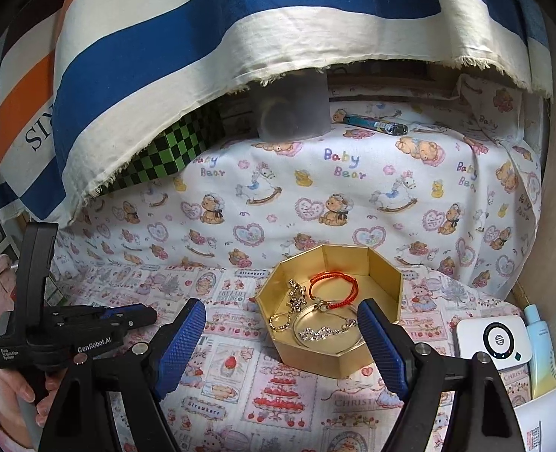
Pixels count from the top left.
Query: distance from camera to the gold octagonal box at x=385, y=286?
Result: 19.9 centimetres
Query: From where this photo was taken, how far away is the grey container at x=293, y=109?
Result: 19.1 centimetres
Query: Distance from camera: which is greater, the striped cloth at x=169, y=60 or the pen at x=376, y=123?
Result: the pen
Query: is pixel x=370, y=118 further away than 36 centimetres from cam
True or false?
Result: false
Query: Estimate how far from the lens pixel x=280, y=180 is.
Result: 21.4 centimetres
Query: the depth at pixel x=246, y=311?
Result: 22.5 centimetres
